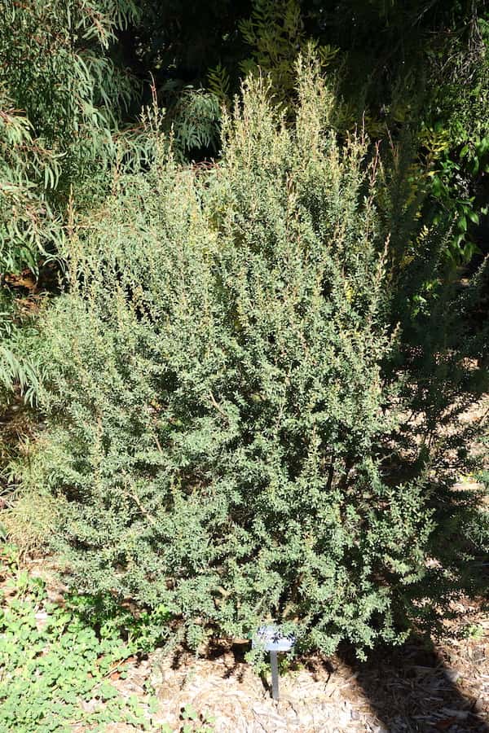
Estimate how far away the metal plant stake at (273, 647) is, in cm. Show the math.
Opposite edges: (291, 634), (273, 699)
Actual span ≈ 25.6 cm
Span in the image = √((291 - 273)² + (699 - 634)²) = 67 px
Focal length ≈ 650 px
Depth = focal length × actual span / span in the image = 650 × 25.6 / 67 = 248.4 cm
